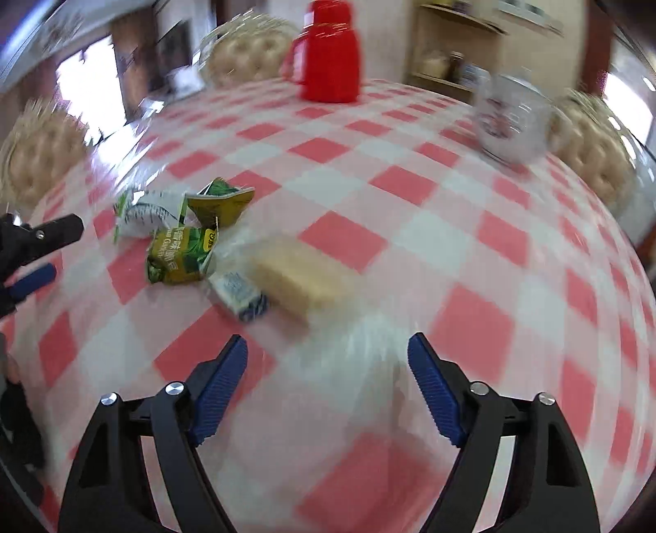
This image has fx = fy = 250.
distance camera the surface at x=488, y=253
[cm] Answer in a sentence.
The surface at x=488, y=253 is at a depth of 17.3cm.
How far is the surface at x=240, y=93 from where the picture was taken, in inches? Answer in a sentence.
Measured from the camera, the surface at x=240, y=93 is 19.6in away.
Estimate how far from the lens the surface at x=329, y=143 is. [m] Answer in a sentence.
The distance between the lens and the surface at x=329, y=143 is 0.276m.
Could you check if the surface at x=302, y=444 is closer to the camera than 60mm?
no
